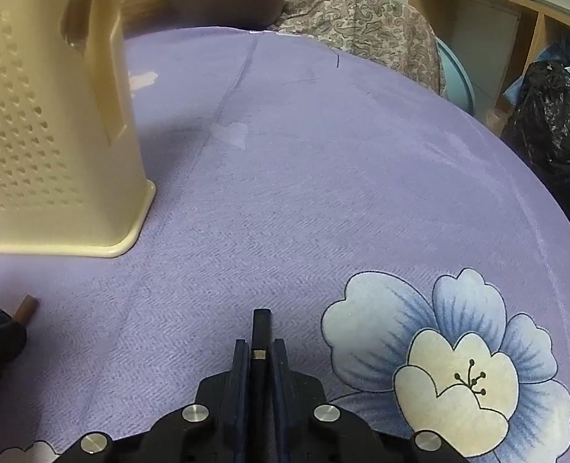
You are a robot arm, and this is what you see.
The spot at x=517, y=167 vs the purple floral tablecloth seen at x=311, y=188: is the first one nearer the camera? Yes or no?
No
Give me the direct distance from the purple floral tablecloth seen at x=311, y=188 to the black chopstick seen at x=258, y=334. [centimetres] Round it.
Around 10 centimetres.
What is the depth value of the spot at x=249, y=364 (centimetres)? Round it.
It's 10 centimetres away.
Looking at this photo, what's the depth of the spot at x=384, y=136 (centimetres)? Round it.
Its depth is about 25 centimetres.
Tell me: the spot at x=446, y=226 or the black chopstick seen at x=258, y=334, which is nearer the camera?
Should be the black chopstick seen at x=258, y=334.
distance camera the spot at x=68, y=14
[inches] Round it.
The depth is 3 inches.
